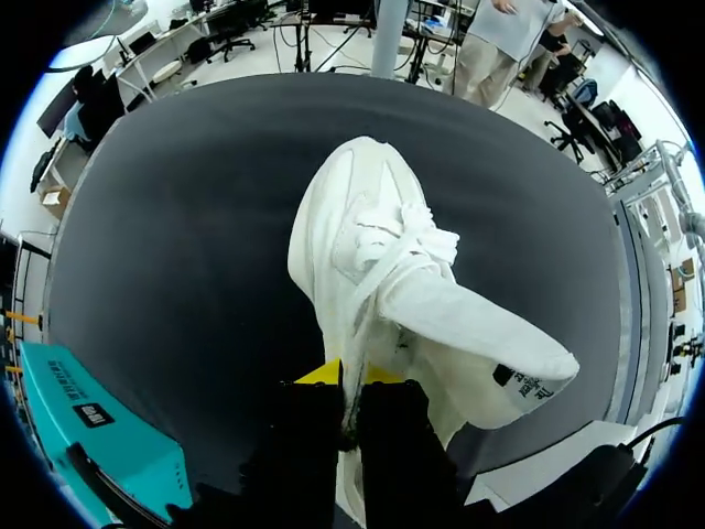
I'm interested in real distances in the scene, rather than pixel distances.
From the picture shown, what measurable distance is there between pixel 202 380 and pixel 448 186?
1.300 feet

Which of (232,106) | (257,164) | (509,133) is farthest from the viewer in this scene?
(509,133)

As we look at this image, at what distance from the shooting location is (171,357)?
20.6 centimetres

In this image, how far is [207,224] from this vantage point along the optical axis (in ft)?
0.824

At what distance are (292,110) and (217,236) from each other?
23.9cm

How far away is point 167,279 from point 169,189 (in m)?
0.149

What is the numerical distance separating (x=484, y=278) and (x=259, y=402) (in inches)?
11.72

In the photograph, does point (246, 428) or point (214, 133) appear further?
point (214, 133)

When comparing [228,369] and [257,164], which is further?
[257,164]

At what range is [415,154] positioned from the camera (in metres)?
0.296

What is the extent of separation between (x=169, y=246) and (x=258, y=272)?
0.480 ft

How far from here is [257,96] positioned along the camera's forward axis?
0.322 m

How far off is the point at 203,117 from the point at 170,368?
432 mm

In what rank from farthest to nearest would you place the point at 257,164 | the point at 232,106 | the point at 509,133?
1. the point at 509,133
2. the point at 232,106
3. the point at 257,164

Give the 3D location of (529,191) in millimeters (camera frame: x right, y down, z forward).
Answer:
(317, -140, 304)

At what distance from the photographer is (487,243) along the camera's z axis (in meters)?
0.268

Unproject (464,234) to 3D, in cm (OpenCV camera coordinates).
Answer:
(14.5, -4.6, 26.8)

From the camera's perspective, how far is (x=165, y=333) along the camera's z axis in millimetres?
213

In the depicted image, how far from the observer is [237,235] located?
249 mm

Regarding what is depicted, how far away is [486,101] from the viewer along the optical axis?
3.150 feet

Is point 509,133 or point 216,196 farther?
point 509,133

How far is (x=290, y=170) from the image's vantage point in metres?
0.276

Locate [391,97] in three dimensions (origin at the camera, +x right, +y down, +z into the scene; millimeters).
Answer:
(75, -314, 333)
